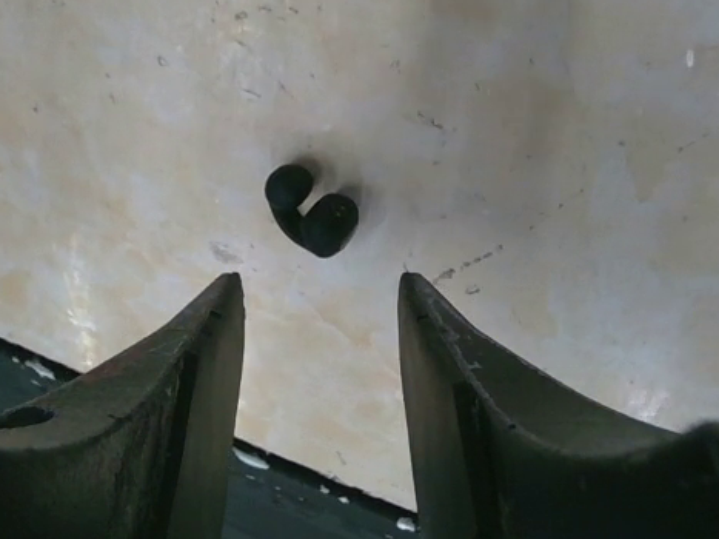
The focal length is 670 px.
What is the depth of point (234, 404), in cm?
12.5
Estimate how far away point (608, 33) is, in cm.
13.7
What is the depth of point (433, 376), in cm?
9.6
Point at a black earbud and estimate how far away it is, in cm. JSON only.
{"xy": [322, 230], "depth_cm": 17.1}
